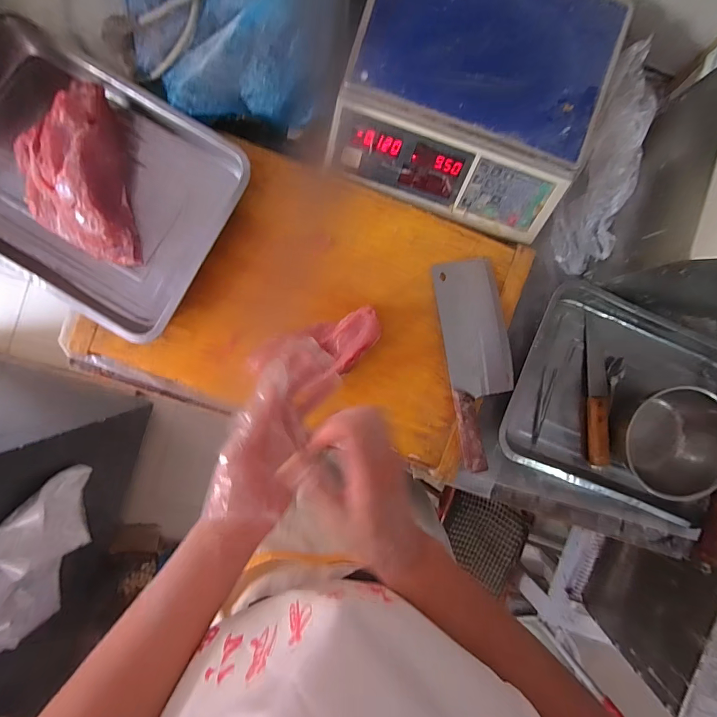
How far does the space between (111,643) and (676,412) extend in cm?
80.1

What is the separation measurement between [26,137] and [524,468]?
84.0cm

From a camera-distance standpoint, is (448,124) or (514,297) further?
(514,297)

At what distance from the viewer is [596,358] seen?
0.62 m

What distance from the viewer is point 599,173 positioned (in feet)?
1.82

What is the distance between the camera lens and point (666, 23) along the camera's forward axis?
1.796 ft

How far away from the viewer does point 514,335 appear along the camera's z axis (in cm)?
61.6

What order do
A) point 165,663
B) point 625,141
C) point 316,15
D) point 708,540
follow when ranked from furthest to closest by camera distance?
1. point 708,540
2. point 625,141
3. point 316,15
4. point 165,663

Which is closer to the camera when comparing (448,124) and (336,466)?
(336,466)

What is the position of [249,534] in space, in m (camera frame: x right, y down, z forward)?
(-0.100, 0.162, 0.351)

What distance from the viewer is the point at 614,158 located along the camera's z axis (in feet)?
1.75

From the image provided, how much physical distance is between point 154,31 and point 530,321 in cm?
63.7

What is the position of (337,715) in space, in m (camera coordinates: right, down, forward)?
(-0.010, 0.173, 0.185)

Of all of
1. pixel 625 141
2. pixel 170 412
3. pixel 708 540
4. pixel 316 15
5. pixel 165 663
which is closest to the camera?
pixel 165 663

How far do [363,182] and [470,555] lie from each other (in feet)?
3.23

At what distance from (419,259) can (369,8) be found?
30.8 centimetres

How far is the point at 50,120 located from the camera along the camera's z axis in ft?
1.54

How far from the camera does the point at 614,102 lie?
51.1 centimetres

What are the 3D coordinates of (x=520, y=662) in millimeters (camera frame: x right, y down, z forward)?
(138, 259, 325)

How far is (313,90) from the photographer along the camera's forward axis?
1.620 ft

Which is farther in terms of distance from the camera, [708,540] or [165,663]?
[708,540]

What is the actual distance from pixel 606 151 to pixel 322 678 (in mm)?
677

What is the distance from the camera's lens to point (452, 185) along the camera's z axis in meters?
0.55
